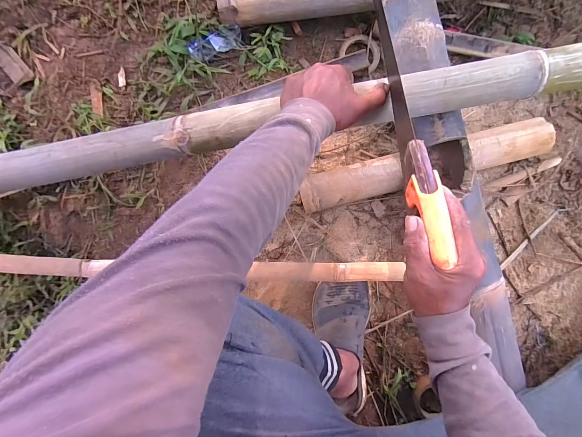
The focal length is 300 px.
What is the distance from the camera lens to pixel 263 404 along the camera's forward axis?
11.94 inches

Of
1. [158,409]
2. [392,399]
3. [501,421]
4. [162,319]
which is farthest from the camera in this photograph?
[392,399]

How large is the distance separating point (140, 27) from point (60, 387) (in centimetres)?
75.8

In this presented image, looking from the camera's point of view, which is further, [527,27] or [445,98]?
[527,27]

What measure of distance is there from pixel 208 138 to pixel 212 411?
1.117 feet

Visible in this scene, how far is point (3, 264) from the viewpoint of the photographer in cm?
53.3

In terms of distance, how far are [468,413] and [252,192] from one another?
0.295 meters

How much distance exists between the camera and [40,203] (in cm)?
68.1

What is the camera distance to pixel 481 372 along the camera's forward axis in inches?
11.21

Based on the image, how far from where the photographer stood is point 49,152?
1.614ft

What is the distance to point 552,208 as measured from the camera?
1.871 ft

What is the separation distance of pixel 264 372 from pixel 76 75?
735mm

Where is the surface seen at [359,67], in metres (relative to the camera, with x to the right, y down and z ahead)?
(0.145, -0.311, 0.613)

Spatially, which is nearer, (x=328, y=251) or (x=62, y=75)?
(x=328, y=251)

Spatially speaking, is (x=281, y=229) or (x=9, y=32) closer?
(x=281, y=229)

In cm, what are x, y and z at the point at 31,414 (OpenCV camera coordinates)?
(-10.5, 8.0, 13.4)

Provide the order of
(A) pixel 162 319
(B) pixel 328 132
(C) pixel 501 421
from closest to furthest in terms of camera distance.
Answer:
(A) pixel 162 319 → (C) pixel 501 421 → (B) pixel 328 132

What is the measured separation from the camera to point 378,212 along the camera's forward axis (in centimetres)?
60.1

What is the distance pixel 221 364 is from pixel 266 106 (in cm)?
33.4

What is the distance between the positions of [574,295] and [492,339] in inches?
10.78

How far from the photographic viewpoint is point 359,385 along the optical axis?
1.811 ft

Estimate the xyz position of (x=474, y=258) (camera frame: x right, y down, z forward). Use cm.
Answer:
(18.2, 4.0, 28.4)

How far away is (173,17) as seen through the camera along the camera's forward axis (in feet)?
2.203
